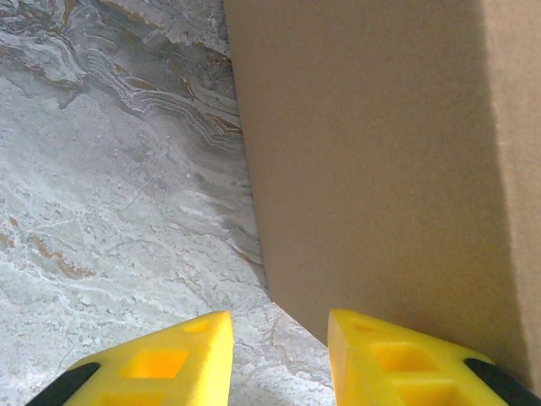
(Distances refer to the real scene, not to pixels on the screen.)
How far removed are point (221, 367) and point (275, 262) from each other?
10.4 centimetres

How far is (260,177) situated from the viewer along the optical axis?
0.178 metres

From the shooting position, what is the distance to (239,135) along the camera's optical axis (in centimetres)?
20.7

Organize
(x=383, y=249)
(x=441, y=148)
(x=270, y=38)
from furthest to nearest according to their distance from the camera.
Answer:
1. (x=270, y=38)
2. (x=383, y=249)
3. (x=441, y=148)

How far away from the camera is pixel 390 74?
71mm

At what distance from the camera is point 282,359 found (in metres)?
0.211

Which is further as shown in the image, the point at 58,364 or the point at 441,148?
the point at 58,364

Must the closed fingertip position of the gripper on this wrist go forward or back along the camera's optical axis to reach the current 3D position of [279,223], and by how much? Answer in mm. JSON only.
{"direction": "forward", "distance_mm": 69}

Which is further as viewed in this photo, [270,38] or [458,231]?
[270,38]

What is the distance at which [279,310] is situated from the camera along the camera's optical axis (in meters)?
0.212

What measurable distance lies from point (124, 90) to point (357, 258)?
6.26 inches

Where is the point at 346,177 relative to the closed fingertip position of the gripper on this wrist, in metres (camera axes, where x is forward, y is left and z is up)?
(0.003, -0.019, 0.043)

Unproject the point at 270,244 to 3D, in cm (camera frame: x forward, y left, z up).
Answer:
(18.5, 0.3, -2.3)

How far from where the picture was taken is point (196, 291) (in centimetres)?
19.4

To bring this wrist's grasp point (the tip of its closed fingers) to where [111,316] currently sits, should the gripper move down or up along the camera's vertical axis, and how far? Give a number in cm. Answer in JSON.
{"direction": "down", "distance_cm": 2.6}

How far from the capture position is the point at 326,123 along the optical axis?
10.1 cm

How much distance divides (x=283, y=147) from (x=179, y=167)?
0.263 feet

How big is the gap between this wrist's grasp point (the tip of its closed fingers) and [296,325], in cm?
13.1

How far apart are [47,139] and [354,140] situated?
161 mm

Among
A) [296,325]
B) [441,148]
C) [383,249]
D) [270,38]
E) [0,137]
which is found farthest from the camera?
[296,325]

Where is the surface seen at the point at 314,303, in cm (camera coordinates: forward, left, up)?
(13.8, -1.6, -4.2)

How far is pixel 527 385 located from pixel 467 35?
0.061 metres

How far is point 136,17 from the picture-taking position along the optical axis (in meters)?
0.188

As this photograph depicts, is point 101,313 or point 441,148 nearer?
point 441,148

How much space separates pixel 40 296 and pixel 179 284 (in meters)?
0.068

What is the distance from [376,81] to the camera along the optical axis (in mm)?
76

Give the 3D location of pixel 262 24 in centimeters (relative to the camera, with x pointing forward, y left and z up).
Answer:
(13.9, 0.5, 7.5)
